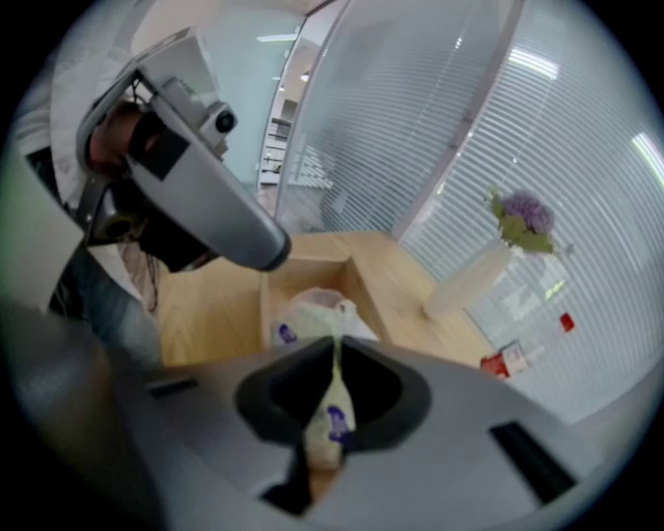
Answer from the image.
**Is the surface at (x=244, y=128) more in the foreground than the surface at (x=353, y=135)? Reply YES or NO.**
NO

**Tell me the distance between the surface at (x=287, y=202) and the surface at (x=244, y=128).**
117.0cm

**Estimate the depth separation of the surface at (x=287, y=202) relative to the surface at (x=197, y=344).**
105.3cm

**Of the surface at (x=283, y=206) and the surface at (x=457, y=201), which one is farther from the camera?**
The surface at (x=283, y=206)

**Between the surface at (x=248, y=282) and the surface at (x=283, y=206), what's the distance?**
118.5cm

